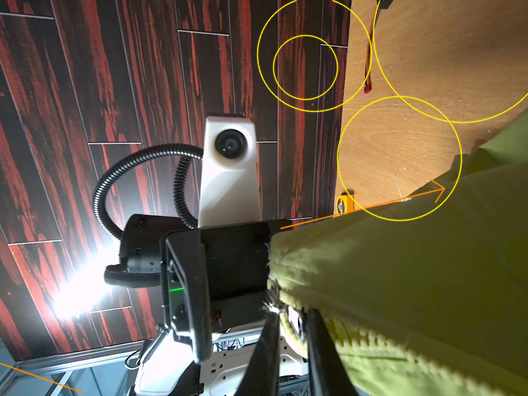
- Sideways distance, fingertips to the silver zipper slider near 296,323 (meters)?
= right 0.004
